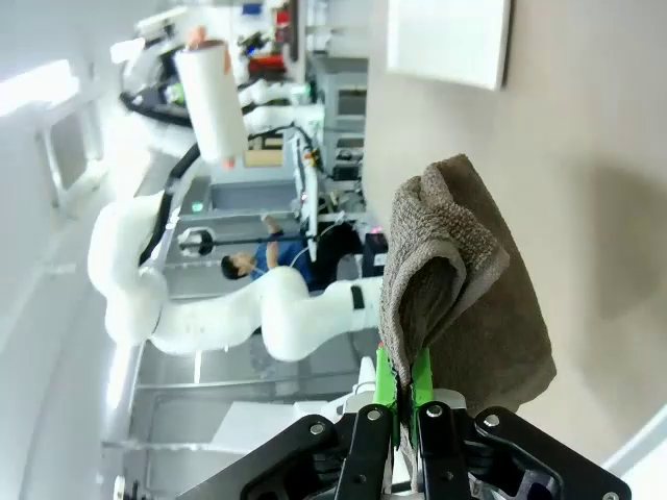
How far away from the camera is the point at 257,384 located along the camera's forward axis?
3295 mm

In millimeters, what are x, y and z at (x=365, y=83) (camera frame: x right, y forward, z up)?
(213, 2015, 1022)

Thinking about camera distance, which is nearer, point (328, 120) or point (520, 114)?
point (520, 114)

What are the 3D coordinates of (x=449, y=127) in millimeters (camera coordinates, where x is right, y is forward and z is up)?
(147, 425, 162)

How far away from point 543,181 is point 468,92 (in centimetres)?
15.4

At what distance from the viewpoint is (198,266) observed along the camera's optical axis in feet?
13.544

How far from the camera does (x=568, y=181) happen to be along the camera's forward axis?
0.246m

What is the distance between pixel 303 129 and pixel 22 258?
186.0 cm

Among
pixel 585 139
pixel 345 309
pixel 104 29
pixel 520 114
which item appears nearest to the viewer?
pixel 585 139

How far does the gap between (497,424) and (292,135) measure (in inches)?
111.21

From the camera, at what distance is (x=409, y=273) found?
115 millimetres

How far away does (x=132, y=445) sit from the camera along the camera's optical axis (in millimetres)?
2657

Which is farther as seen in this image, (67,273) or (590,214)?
(67,273)

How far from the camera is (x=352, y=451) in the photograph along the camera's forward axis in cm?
8.8

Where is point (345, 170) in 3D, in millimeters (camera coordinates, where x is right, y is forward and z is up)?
(102, 2184, 537)

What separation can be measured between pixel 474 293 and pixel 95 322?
123.27 inches

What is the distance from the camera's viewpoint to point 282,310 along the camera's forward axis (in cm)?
74.8

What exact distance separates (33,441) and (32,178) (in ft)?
5.248

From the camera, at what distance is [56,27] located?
1843 mm

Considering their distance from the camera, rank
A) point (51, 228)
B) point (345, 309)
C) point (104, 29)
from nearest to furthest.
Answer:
point (345, 309) < point (51, 228) < point (104, 29)

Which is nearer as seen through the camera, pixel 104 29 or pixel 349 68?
pixel 349 68

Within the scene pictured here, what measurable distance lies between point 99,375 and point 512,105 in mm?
3141

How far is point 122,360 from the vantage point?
296.7cm
